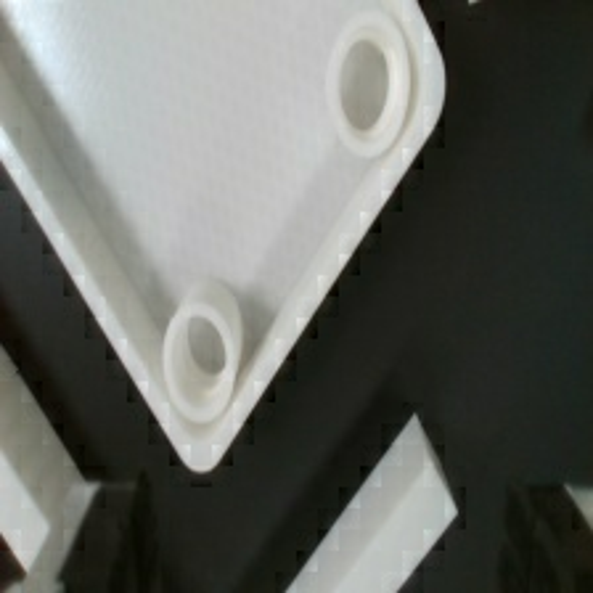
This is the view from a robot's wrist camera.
depth at point 112,350 (mm): 218
front-most of point 411,464, point 533,496: point 533,496
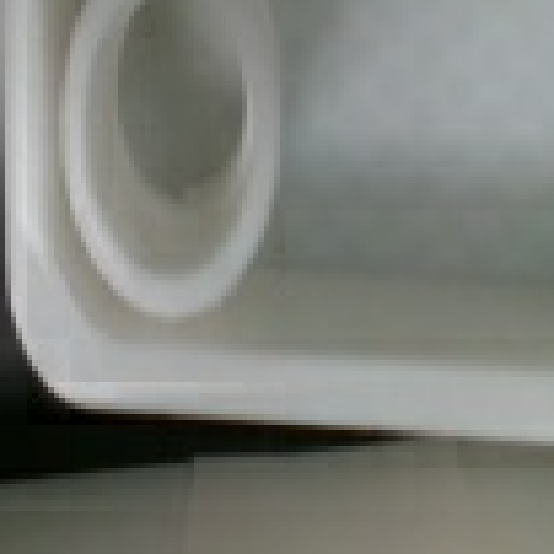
depth at point 476,422 (mm): 138
front-most of point 174,164, point 99,88: point 99,88
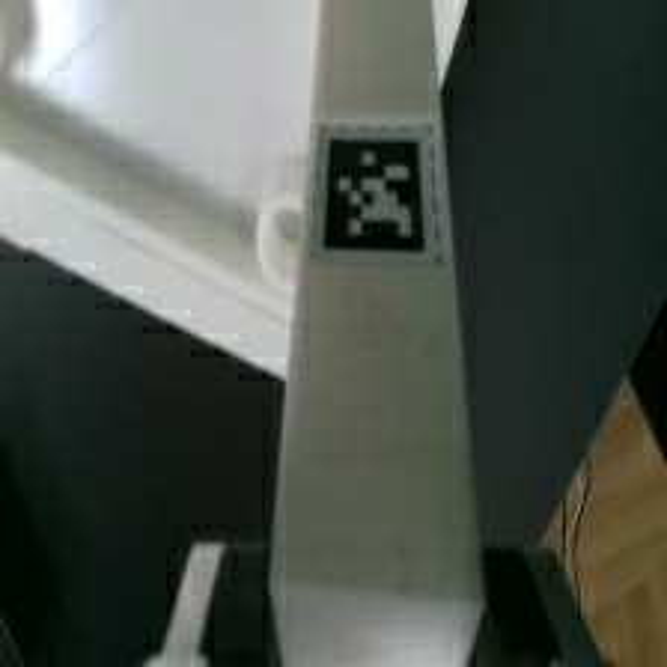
depth at point 4,421 (mm): 315
front-most of point 597,55, point 227,442: point 597,55
